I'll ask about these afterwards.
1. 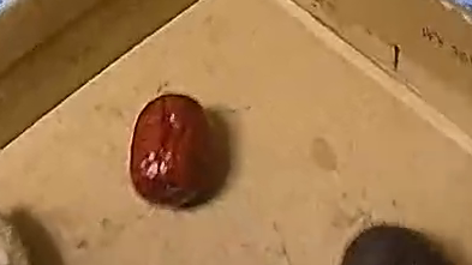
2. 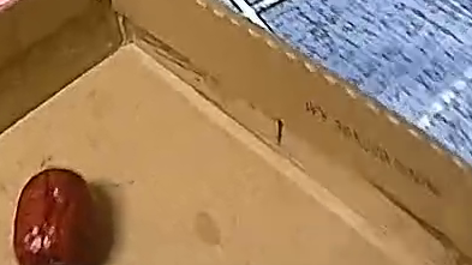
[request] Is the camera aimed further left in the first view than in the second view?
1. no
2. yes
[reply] 2. yes
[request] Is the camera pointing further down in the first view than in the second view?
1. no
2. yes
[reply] 2. yes
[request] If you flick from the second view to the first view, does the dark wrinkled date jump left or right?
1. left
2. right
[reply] 2. right
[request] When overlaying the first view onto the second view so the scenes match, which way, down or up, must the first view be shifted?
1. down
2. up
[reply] 1. down
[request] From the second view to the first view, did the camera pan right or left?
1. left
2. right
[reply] 1. left
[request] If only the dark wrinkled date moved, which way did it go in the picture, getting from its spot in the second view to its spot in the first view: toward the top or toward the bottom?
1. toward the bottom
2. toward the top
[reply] 2. toward the top
